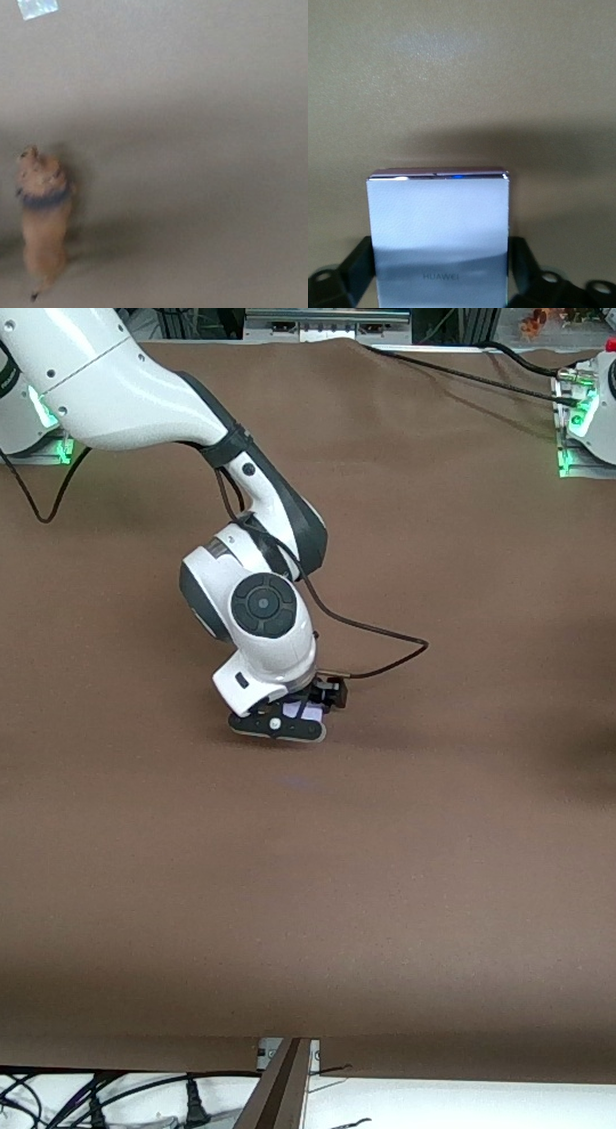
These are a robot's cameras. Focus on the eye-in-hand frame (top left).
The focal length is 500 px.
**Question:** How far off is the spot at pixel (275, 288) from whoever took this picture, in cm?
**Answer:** 38.6 cm

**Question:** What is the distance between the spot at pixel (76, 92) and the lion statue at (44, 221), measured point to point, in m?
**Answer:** 0.094 m

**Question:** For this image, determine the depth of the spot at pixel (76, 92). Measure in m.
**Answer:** 0.339 m

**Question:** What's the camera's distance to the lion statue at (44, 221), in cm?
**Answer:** 29.6 cm

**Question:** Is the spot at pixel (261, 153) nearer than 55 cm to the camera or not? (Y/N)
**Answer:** Y

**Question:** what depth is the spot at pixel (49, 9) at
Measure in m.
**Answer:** 0.326 m

